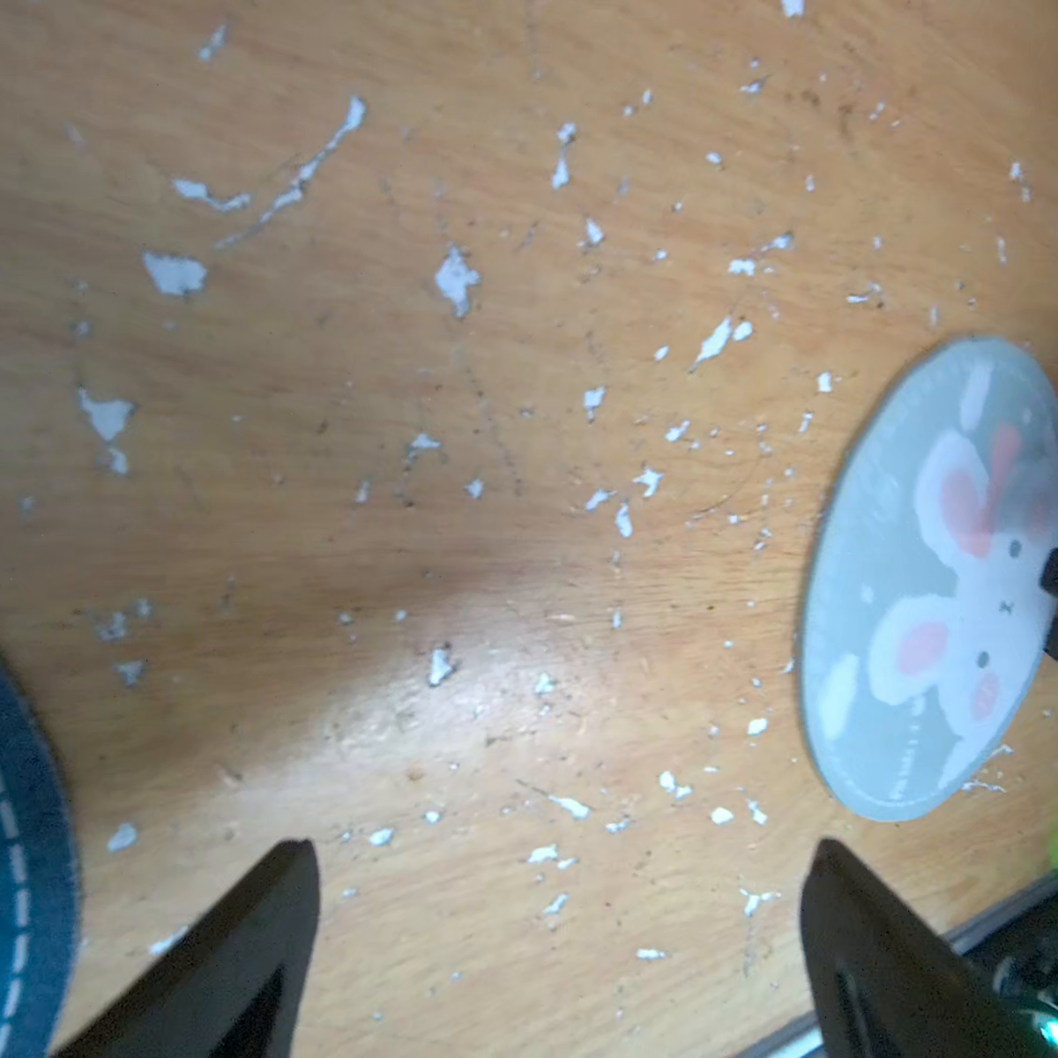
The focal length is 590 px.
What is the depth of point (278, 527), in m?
0.11
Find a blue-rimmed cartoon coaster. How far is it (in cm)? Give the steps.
Location: (928, 614)
Opposite edges: (871, 817), (1000, 340)
Size in pixels = sqrt((1000 - 871)^2 + (817 - 340)^2) = 494 px
Actual size ≈ 17.6 cm
Distance from the camera = focal length * actual size / size in pixels = 590 * 17.6 / 494 = 21.0 cm
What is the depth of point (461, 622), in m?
0.14
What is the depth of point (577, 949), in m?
0.17
